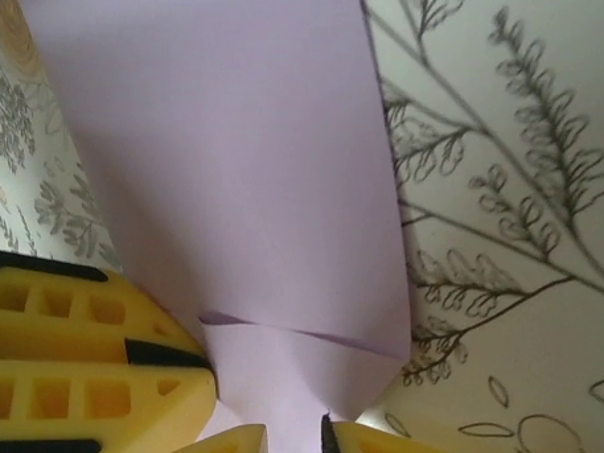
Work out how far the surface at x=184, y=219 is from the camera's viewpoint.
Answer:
12.0 cm
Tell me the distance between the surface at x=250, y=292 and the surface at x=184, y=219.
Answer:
2.4 cm
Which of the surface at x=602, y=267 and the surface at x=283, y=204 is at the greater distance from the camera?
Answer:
the surface at x=283, y=204
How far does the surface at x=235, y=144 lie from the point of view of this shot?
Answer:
10.0 cm
